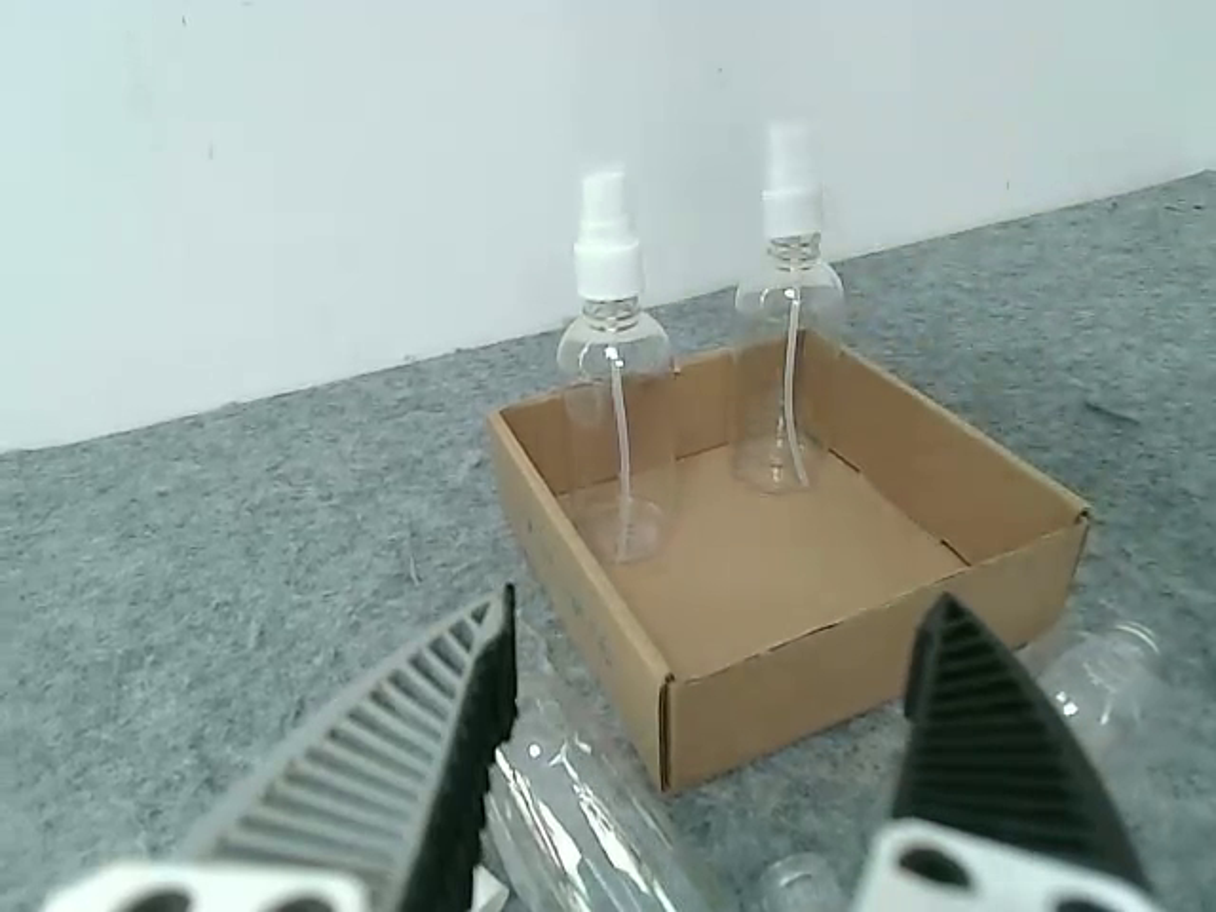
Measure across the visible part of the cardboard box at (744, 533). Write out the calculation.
Physical size ≈ 16.7 cm
Edge pixels: (560, 614), (978, 432)
Size in pixels = √((978 − 560)² + (614 − 432)²) = 456 px
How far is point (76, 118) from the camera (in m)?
0.374
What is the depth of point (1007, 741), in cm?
9.3
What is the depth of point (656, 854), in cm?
23.8
